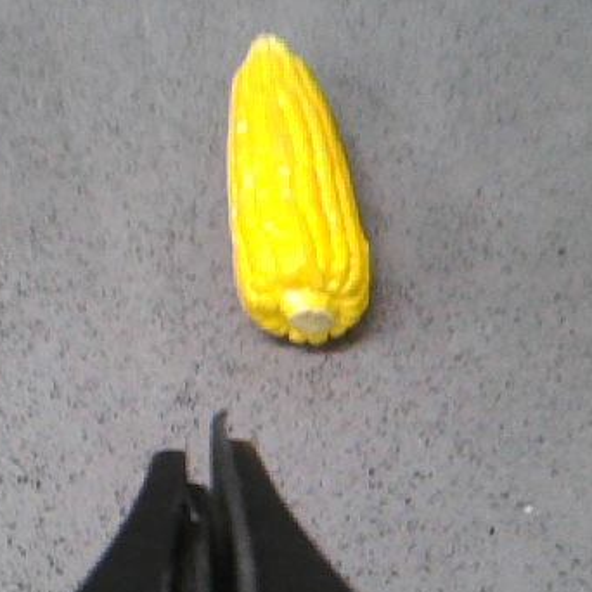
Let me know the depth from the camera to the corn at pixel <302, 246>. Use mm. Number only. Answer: 305
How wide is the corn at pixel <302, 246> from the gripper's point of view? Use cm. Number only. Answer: 4.8
